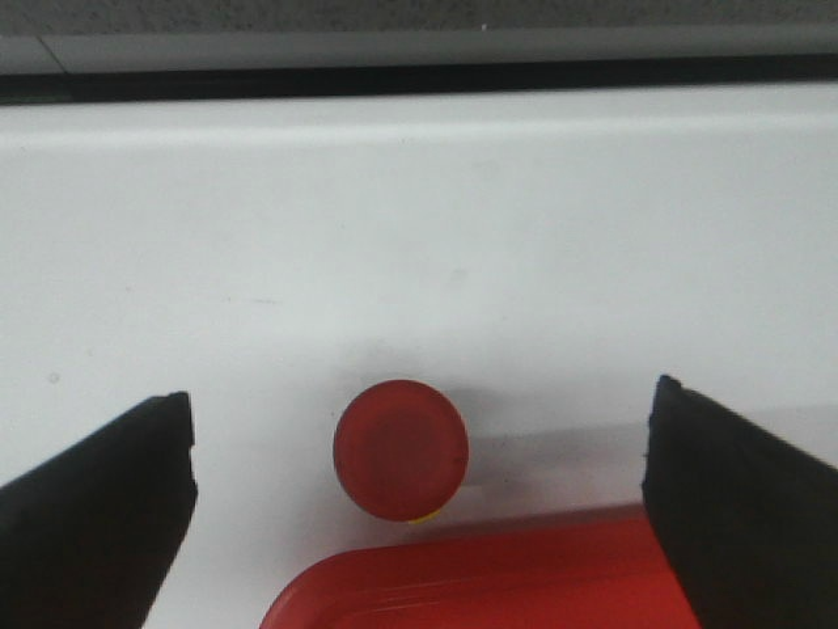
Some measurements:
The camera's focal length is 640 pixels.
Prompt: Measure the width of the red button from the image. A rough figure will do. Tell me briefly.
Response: About 4 centimetres, judging by the image.

